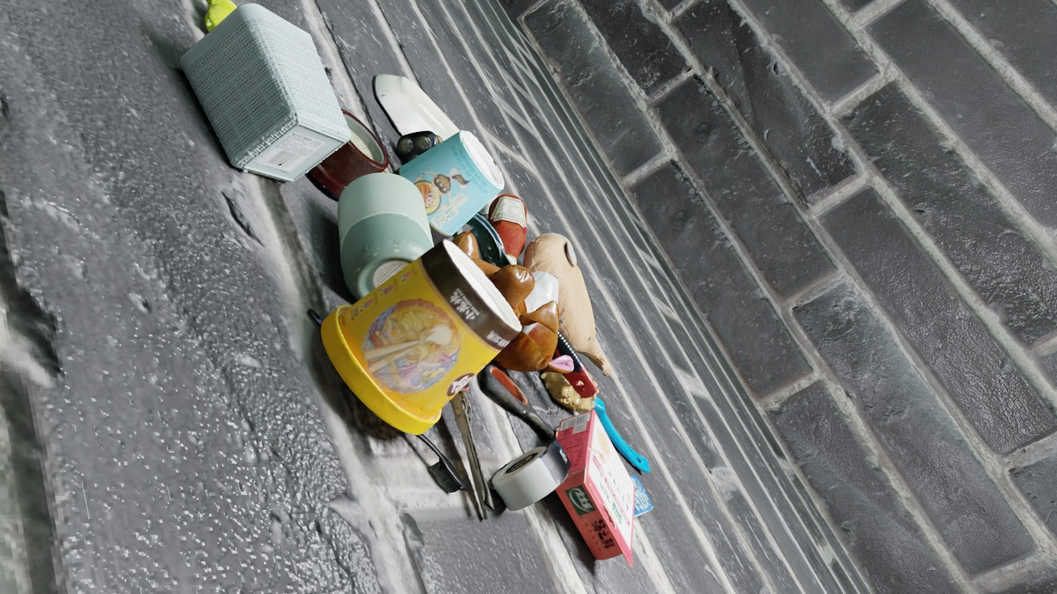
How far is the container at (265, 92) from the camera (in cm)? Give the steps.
Edges: (228, 14), (310, 170)
Actual span across the line of sight ≈ 15.1 cm
Apparent span = √((310 - 228)² + (170 - 14)²) = 176 px
Focal length ≈ 760 px
Depth = focal length × actual span / apparent span = 760 × 15.1 / 176 = 65.2 cm
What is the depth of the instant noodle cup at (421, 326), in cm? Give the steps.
Edges: (354, 394), (489, 278)
Actual span across the line of sight ≈ 13.9 cm
Apparent span = √((489 - 354)² + (394 - 278)²) = 178 px
Depth = focal length × actual span / apparent span = 760 × 13.9 / 178 = 59.3 cm
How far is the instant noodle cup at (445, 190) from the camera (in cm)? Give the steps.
Edges: (427, 218), (502, 173)
Actual span across the line of sight ≈ 9.8 cm
Apparent span = √((502 - 427)² + (218 - 173)²) = 87 px
Depth = focal length × actual span / apparent span = 760 × 9.8 / 87 = 85.6 cm
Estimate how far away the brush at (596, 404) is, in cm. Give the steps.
Edges: (542, 374), (650, 466)
Actual span across the line of sight ≈ 18.8 cm
Apparent span = √((650 - 542)² + (466 - 374)²) = 142 px
Depth = focal length × actual span / apparent span = 760 × 18.8 / 142 = 100.6 cm
